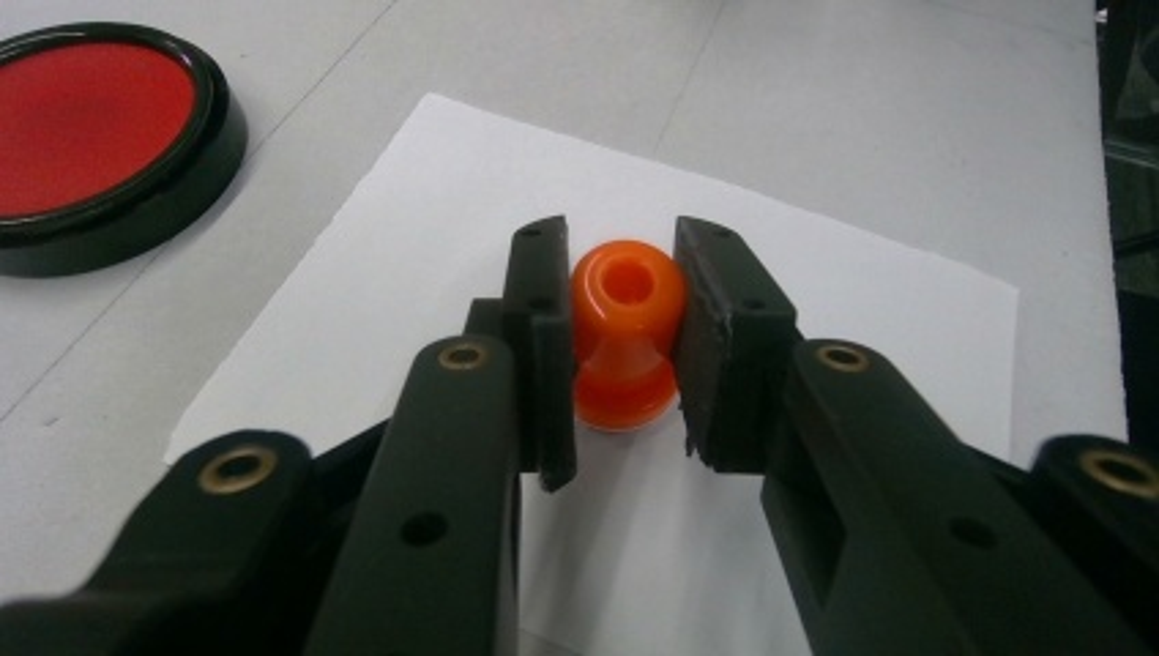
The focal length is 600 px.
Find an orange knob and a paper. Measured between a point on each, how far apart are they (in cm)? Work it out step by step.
Orange knob: pixel (624, 280), depth: about 10.0 cm
Paper: pixel (654, 578), depth: about 10.0 cm
Offset across the image: about 5.1 cm
Depth offset = 10.0 - 10.0 = 0.0 cm
Total distance = sqrt(offset across the image^2 + depth offset^2) = sqrt(5.1^2 + 0.0^2) = 5.1 cm
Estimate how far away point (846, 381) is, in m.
0.070
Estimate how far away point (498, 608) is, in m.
0.046
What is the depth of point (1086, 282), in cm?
13.3
